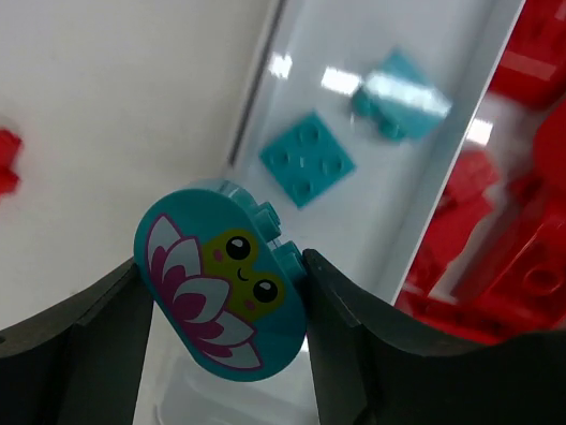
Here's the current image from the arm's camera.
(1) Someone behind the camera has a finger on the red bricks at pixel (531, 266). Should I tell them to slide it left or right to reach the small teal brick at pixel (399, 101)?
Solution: left
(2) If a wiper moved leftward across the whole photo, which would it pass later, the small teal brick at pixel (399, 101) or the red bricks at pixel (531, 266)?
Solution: the small teal brick
